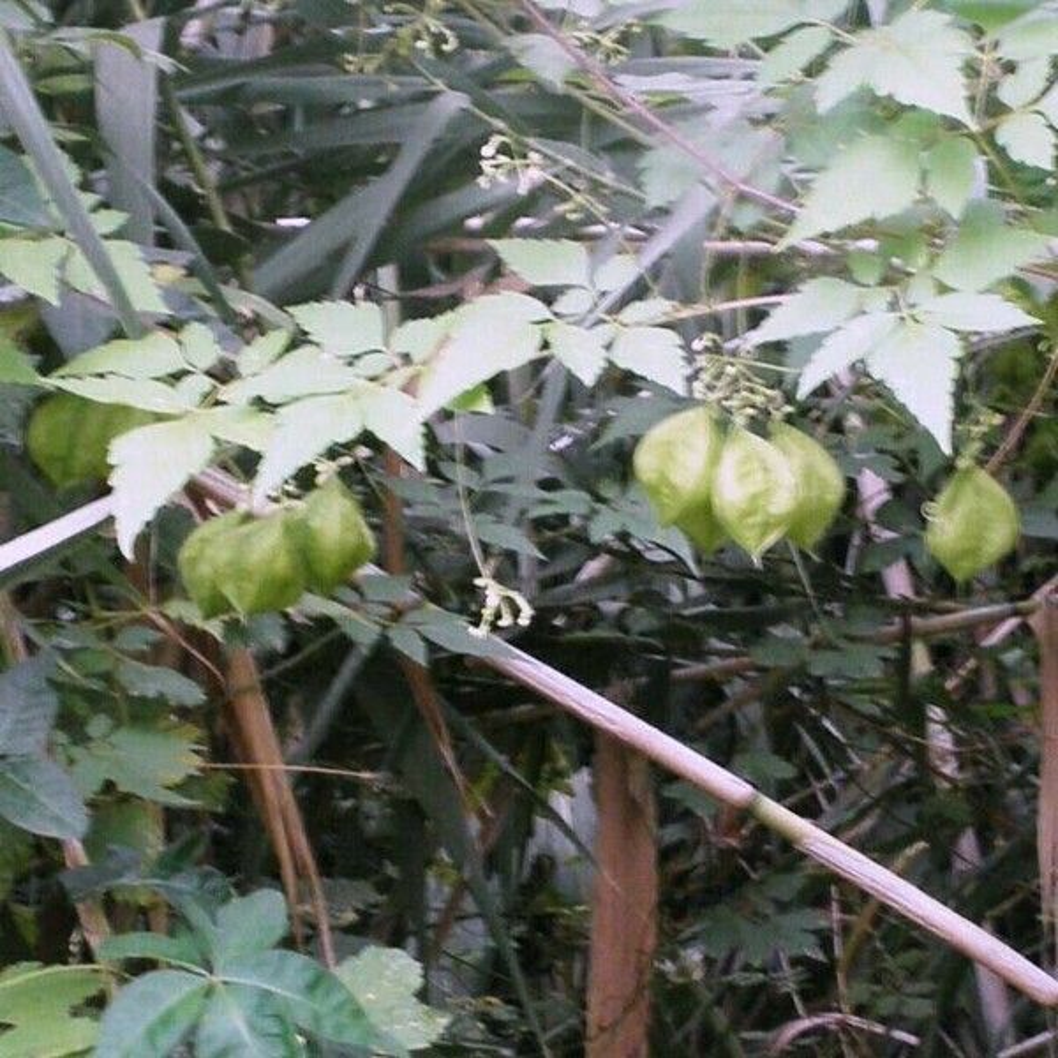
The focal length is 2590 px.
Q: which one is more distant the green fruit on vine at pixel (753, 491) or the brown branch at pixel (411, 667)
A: the brown branch
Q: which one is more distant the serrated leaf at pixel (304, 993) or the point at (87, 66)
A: the point at (87, 66)
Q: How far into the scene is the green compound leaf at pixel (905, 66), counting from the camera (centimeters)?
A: 52.1 cm
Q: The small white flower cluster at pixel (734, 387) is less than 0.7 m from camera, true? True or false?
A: true
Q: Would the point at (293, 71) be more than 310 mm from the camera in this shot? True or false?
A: true
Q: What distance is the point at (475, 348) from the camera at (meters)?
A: 0.520 m
